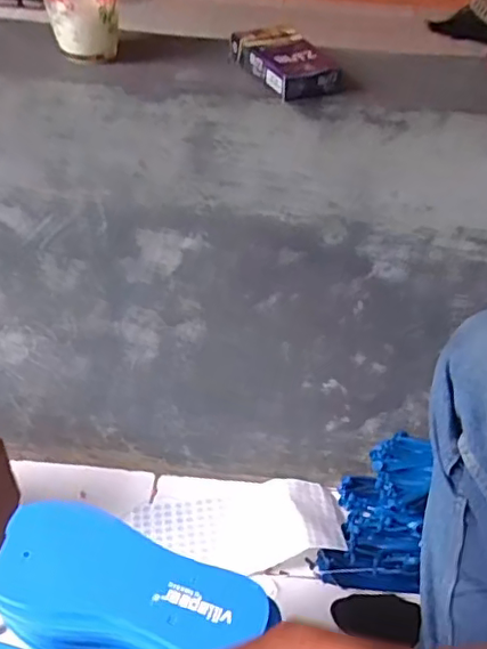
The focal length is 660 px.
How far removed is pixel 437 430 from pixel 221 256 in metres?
0.272

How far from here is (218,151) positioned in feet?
1.935

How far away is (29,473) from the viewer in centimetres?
87.7

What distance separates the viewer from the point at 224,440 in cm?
83.9

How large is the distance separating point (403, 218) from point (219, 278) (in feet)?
0.624

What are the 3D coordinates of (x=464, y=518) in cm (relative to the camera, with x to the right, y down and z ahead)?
(17.9, 15.7, 50.7)

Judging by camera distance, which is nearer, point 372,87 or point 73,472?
point 372,87

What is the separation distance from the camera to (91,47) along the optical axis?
580 millimetres

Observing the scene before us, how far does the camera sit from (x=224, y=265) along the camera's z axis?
0.663 metres

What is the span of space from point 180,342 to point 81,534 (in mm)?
271

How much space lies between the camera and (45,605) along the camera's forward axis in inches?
18.95

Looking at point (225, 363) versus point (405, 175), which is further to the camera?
point (225, 363)

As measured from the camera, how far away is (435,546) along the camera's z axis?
56.1cm

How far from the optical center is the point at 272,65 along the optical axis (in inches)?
21.31

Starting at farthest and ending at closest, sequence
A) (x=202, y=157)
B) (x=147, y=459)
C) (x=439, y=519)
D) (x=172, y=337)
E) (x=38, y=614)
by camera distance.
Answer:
(x=147, y=459)
(x=172, y=337)
(x=202, y=157)
(x=439, y=519)
(x=38, y=614)

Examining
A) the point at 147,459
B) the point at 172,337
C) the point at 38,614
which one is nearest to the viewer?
the point at 38,614

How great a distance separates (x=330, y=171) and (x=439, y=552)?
34.9 cm

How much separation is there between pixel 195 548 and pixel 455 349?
0.468 m

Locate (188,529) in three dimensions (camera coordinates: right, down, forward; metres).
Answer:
(-0.071, 0.264, 0.822)

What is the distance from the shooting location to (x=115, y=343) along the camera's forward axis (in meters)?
0.753

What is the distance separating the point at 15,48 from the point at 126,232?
172 mm

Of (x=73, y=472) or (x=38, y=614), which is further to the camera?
(x=73, y=472)

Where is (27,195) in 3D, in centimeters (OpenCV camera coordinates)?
(-19.8, -11.6, 64.1)
